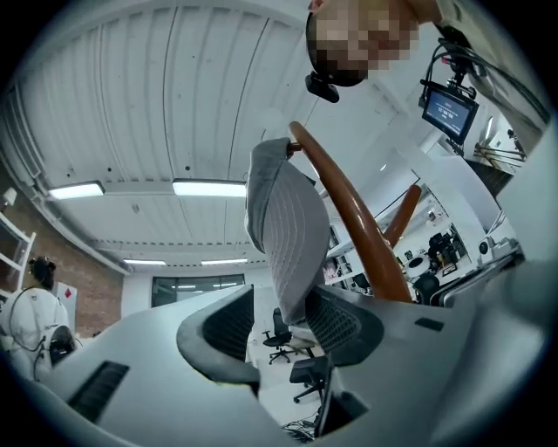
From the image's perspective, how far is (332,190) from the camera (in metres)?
0.15

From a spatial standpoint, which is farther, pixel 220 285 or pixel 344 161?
pixel 220 285

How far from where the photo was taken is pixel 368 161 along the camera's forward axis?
190.7 centimetres

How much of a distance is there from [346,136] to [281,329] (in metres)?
3.87

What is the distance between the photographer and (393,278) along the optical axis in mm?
86

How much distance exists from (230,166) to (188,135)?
60.3cm

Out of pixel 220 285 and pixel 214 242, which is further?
pixel 220 285

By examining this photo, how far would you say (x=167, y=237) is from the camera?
2.42 meters

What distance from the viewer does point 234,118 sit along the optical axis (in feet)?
3.54

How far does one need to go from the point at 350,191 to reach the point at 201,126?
5.120 feet

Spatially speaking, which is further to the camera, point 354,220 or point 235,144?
point 235,144

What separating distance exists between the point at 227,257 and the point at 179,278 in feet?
7.38

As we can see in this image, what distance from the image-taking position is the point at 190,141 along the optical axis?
114.0 cm

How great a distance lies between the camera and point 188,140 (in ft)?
3.67

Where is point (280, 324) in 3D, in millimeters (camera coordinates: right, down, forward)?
(62, 2389, 2653)

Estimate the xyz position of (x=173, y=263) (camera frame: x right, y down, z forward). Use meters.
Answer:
(-3.470, 1.359, 3.655)

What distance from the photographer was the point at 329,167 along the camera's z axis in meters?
0.16

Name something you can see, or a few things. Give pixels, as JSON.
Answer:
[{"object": "grey cap", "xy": [288, 228]}]
